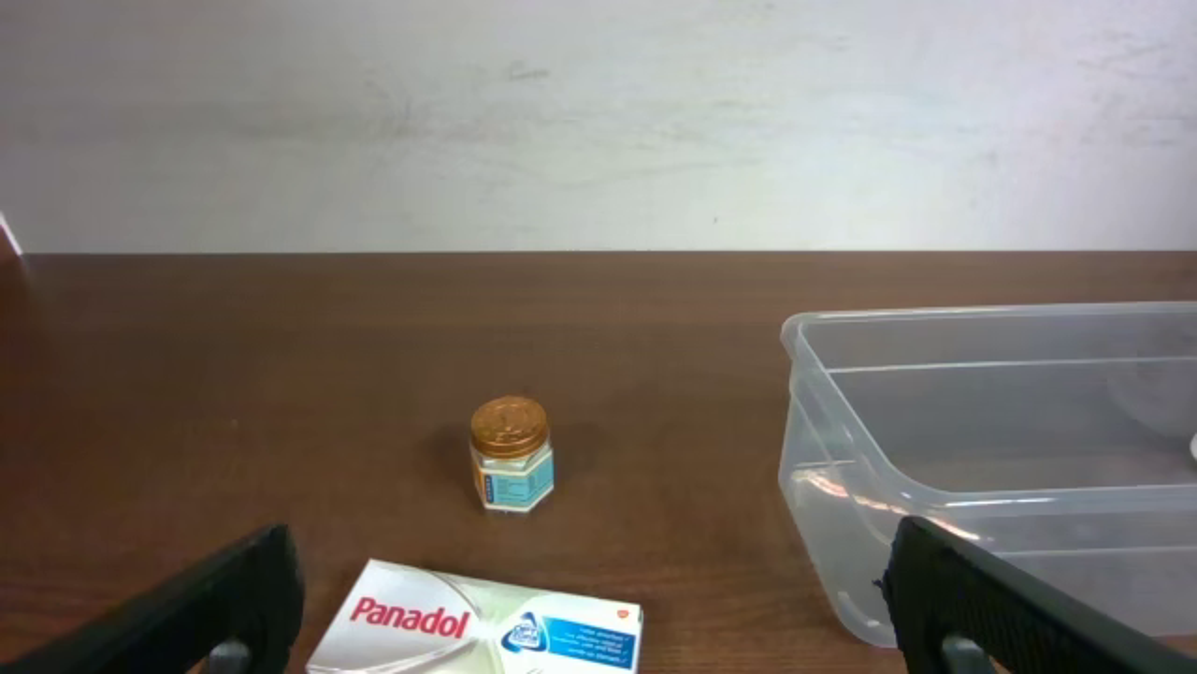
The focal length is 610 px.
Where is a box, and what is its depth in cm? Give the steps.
Pixel: (425, 620)
Opposite edges: (335, 616), (642, 616)
Apparent span = 642 - 335 = 307 px
Physical span ≈ 12.3 cm
Depth = focal length × physical span / apparent span = 610 × 12.3 / 307 = 24.4 cm
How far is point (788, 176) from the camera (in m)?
0.600
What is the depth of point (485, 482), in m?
0.314
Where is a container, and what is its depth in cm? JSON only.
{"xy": [995, 420], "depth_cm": 35.2}
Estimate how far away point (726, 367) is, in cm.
44.5
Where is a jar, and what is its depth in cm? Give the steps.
Pixel: (509, 424)
Opposite edges: (512, 397), (512, 512)
Apparent span = 512 - 397 = 115 px
Physical span ≈ 6.0 cm
Depth = focal length × physical span / apparent span = 610 × 6.0 / 115 = 31.8 cm
